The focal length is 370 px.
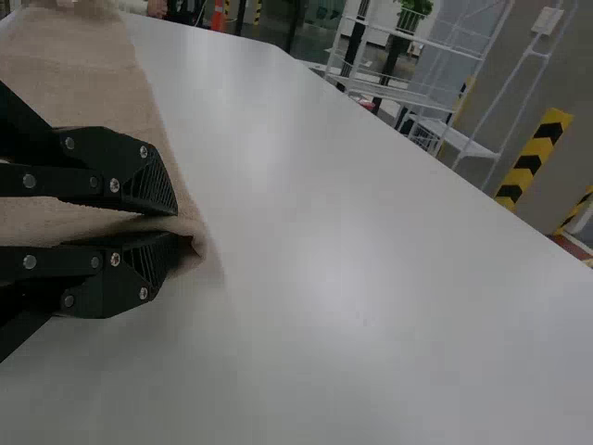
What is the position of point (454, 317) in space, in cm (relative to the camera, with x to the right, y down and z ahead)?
(10.7, 6.8, 25.3)

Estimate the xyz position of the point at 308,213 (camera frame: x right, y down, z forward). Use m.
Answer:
(0.007, -0.006, 0.321)

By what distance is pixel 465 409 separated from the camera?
193mm

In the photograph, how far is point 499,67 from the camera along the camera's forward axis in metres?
2.152

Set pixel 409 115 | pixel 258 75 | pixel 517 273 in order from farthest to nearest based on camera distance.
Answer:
1. pixel 409 115
2. pixel 258 75
3. pixel 517 273

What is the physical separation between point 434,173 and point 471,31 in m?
2.264

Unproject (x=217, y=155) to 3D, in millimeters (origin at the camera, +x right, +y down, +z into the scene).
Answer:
(-85, -67, 373)

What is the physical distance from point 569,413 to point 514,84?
2322 mm

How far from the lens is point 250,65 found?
781 mm

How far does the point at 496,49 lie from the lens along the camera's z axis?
2.167 m

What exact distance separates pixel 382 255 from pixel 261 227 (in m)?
0.099

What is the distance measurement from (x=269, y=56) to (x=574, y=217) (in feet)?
8.740

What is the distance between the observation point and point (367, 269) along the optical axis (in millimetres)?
274

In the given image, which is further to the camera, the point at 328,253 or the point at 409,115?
the point at 409,115

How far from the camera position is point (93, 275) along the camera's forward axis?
0.410 ft

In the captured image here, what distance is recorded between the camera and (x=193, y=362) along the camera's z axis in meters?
0.176

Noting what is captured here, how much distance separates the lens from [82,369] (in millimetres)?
159

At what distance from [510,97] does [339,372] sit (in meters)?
2.371

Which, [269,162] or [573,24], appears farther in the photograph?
[573,24]

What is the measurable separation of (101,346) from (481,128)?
8.180ft

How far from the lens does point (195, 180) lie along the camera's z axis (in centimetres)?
32.0

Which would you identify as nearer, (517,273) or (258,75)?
(517,273)

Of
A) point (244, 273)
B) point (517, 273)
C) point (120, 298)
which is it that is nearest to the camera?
point (120, 298)
